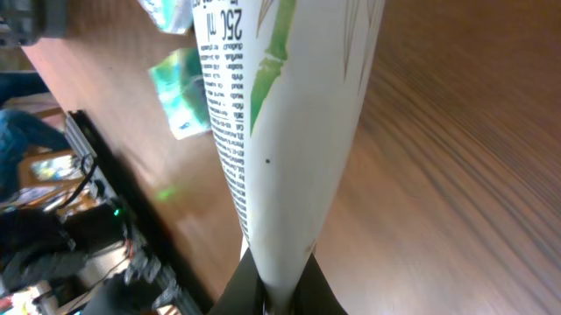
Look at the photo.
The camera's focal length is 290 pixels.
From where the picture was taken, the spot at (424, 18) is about 154 millimeters away.
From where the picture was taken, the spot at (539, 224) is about 147 millimeters away.
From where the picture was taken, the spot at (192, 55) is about 248 millimeters away.
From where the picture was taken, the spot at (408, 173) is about 181 millimeters away.
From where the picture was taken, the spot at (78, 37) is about 409 millimeters away.
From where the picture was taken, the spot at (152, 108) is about 340 millimeters away.
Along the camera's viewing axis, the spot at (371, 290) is 220 millimeters out.
